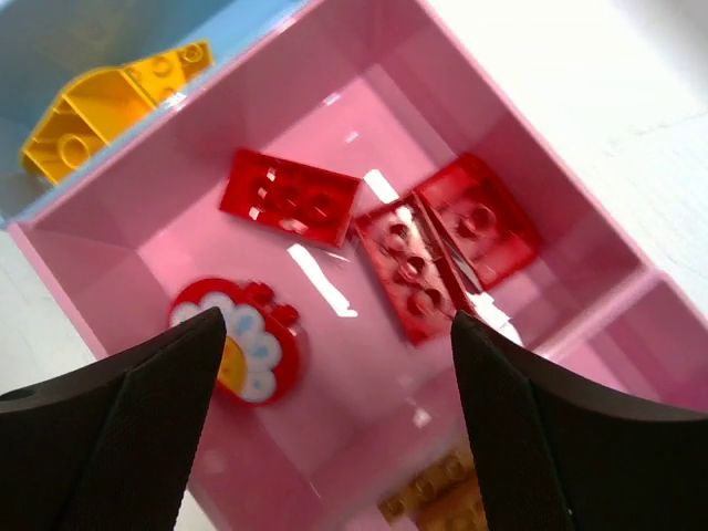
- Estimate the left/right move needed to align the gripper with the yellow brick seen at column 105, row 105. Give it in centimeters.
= left: 9.0
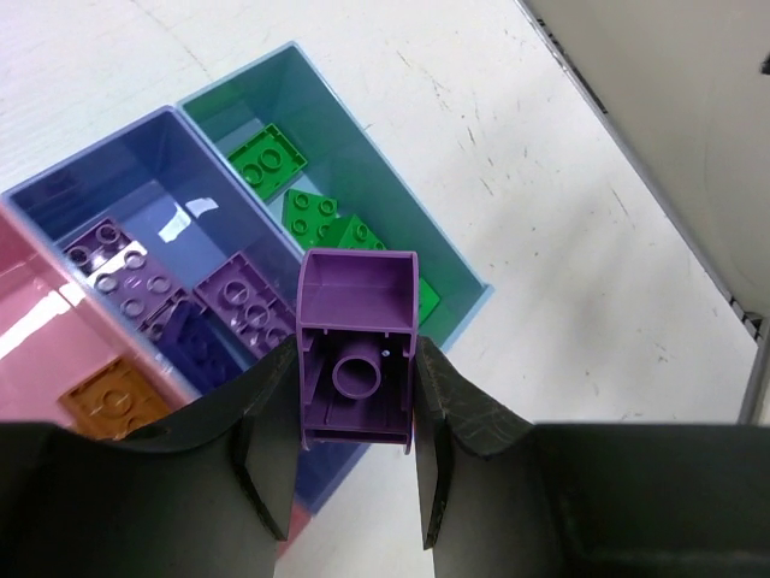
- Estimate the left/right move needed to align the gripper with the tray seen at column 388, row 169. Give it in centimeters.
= right: 1.1
